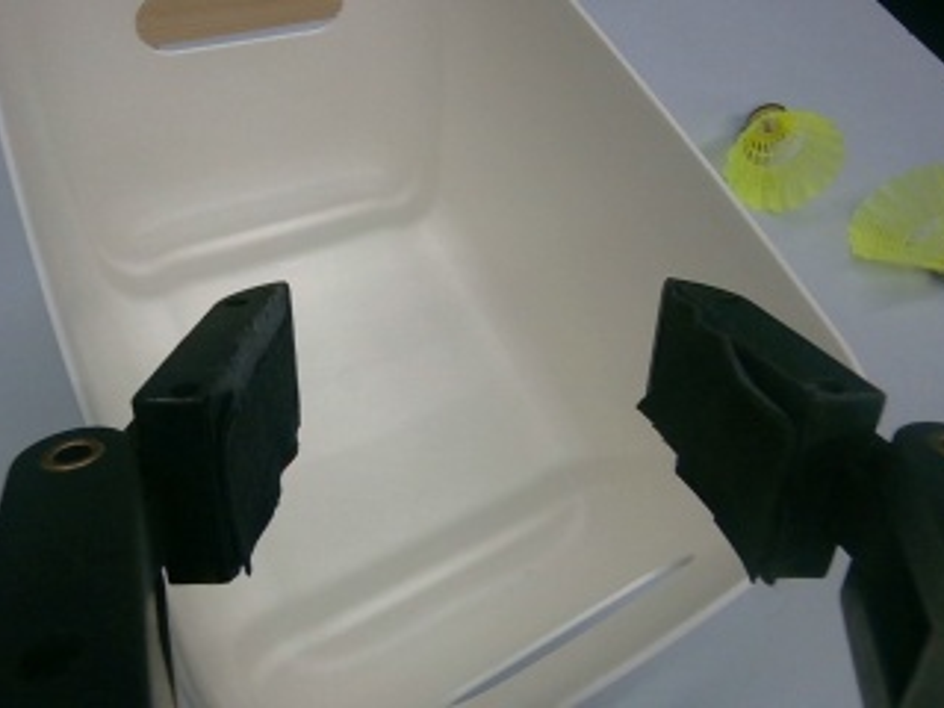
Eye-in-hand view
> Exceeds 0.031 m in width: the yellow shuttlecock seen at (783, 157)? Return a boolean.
true
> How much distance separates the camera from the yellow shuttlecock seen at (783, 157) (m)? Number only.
0.420
